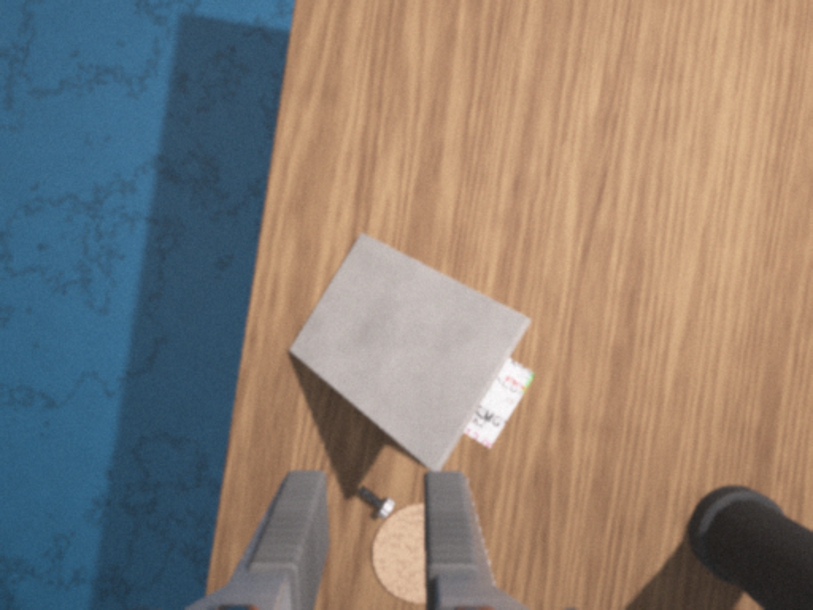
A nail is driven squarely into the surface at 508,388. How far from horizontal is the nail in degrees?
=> 90°.
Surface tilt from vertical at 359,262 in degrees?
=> 49°.
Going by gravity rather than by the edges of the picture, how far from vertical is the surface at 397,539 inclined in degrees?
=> 90°.
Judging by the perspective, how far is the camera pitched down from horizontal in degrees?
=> 88°.
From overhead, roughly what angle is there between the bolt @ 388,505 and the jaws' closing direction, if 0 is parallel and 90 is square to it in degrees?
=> 38°.
